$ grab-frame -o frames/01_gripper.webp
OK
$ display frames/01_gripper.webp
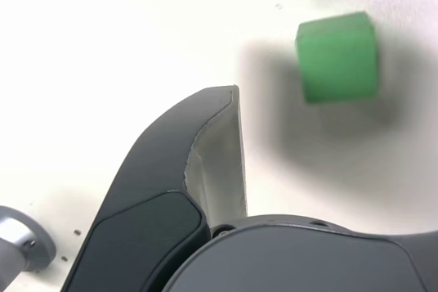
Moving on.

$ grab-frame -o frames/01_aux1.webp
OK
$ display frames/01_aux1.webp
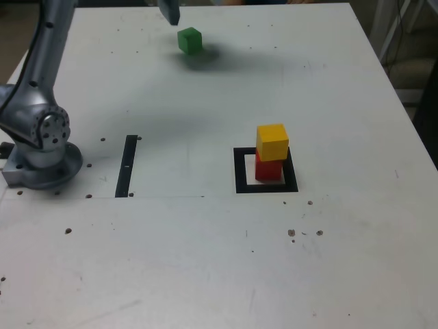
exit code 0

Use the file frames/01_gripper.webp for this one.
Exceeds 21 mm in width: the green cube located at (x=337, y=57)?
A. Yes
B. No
A
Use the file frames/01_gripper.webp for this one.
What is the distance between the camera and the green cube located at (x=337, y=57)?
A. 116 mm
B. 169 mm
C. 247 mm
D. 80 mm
B
